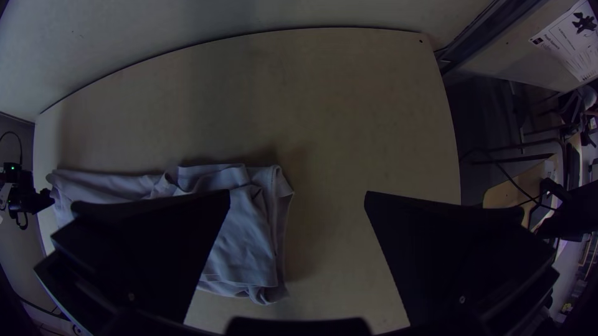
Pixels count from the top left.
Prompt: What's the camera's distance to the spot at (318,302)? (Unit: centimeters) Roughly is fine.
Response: 26 cm

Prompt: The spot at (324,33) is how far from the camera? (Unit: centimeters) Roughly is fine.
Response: 31 cm

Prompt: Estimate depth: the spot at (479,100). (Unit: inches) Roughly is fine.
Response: 20 in

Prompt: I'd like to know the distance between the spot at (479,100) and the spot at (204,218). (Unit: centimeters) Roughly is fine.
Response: 80 cm

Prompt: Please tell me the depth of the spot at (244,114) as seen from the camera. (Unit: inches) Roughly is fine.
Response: 11 in

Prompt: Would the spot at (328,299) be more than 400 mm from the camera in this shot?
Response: no

